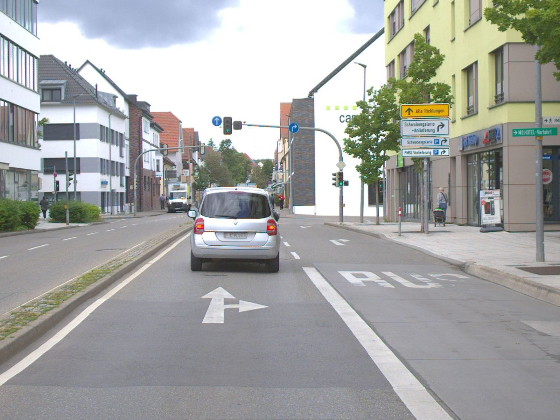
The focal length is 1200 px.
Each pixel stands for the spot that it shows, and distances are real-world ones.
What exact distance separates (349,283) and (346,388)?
34.1 feet

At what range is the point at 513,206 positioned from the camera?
42167mm

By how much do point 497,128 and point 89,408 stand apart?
35014mm

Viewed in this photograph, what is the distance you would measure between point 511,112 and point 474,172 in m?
7.66

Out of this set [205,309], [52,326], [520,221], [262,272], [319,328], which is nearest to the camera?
[52,326]

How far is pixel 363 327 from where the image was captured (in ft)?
44.2

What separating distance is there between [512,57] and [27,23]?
3948cm

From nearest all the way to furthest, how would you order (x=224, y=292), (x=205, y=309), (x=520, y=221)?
1. (x=205, y=309)
2. (x=224, y=292)
3. (x=520, y=221)

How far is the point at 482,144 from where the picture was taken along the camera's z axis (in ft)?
145

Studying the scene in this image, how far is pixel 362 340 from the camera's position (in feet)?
40.5

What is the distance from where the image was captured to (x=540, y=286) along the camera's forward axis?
1790 centimetres

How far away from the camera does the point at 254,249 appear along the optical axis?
2127 cm

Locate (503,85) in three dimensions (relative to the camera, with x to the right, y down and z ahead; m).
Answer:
(7.75, -4.28, 41.68)

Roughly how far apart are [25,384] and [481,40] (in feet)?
124

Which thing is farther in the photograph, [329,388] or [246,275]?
[246,275]

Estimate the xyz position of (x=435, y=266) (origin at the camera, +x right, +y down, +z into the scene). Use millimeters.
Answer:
(3282, 1178, 25342)

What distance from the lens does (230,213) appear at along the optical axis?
21.4 metres

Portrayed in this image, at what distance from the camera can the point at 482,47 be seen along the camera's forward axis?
44762mm

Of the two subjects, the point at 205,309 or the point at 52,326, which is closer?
the point at 52,326

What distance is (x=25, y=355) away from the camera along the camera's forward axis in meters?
10.9

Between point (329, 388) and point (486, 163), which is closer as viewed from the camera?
point (329, 388)

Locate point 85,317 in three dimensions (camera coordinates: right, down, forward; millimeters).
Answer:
(-2298, 1263, 14147)

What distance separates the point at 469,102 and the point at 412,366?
125ft
